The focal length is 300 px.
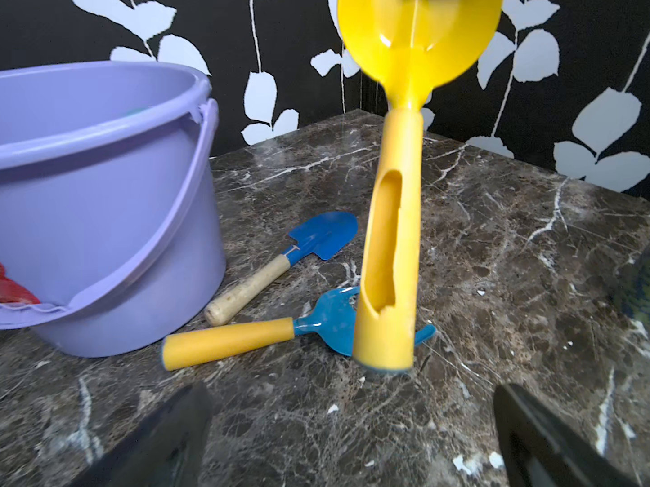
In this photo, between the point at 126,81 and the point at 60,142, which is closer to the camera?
the point at 60,142

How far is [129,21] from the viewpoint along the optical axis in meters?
0.430

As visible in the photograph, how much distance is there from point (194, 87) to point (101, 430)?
231mm

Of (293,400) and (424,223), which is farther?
(424,223)

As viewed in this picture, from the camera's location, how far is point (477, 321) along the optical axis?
273 mm

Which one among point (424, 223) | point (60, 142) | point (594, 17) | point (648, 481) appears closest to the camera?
point (60, 142)

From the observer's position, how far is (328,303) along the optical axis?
0.286m

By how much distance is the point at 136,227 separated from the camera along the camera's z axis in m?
0.205

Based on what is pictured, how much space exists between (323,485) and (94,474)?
6.52 inches

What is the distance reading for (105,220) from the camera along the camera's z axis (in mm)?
191

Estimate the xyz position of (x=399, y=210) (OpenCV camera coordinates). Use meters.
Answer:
(0.030, -0.013, 0.116)

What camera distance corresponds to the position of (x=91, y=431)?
0.760 feet

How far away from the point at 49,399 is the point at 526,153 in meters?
0.736

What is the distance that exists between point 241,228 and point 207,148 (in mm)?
193

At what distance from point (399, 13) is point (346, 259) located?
0.244 m

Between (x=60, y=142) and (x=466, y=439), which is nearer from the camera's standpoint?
(x=60, y=142)

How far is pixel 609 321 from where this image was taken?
0.858 ft

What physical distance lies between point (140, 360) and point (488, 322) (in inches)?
11.93

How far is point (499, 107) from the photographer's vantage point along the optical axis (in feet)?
1.848

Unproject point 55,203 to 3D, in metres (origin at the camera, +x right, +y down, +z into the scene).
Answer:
(-0.142, -0.021, 0.172)

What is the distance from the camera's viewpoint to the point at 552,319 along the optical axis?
268 millimetres

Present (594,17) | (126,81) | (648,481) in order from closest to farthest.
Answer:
1. (648,481)
2. (126,81)
3. (594,17)

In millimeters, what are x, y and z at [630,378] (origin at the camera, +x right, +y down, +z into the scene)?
(241, 100, 225)
